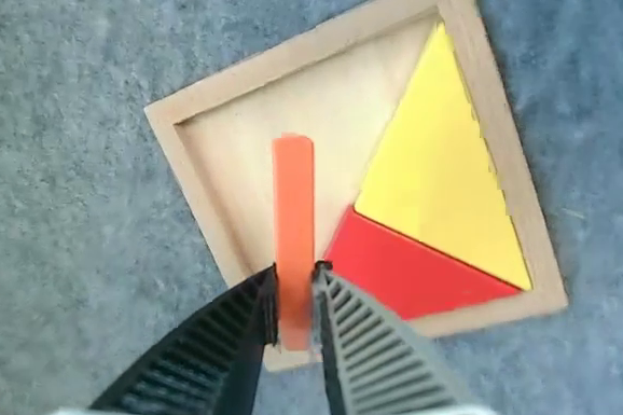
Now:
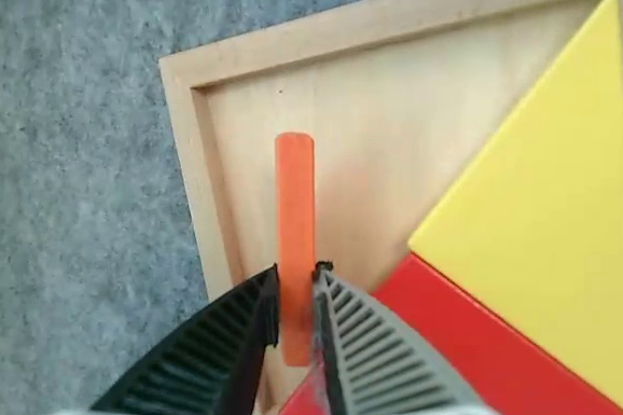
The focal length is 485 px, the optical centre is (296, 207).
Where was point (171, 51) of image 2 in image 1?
[151, 99]
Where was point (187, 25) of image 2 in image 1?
[158, 77]
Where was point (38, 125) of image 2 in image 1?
[55, 174]
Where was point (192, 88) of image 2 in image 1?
[174, 125]
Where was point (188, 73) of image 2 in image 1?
[168, 114]
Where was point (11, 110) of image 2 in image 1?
[29, 167]
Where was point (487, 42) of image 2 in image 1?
[371, 54]
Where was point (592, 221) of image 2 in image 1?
[462, 159]
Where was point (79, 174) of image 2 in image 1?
[98, 204]
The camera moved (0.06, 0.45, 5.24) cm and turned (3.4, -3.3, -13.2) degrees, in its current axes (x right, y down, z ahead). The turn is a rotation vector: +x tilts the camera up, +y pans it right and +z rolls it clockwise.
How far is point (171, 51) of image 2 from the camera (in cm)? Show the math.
Same point in image 1: (151, 99)
Lens distortion: small
Without the rotation = (151, 99) rotated by (-3.4, 3.3, 13.2) degrees = (207, 104)
Disparity in y = 104 - 51 = 53 px
Pixels from centre = 104 - 207 = -103 px
Depth = (focal length * move down - pixels from centre * move ahead) / disparity = (485 * 0.45 - (-103) * 5.24) / 53 = (218.25 - (-539.72)) / 53 = 757.97 / 53 = 14.3 cm
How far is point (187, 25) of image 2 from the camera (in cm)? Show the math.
Same point in image 1: (158, 77)
Lens distortion: small
Without the rotation = (158, 77) rotated by (-3.4, 3.3, 13.2) degrees = (218, 85)
Disparity in y = 85 - 25 = 60 px
Pixels from centre = 85 - 207 = -122 px
Depth = (focal length * move down - pixels from centre * move ahead) / disparity = (485 * 0.45 - (-122) * 5.24) / 60 = (218.25 - (-639.28)) / 60 = 857.53 / 60 = 14.3 cm
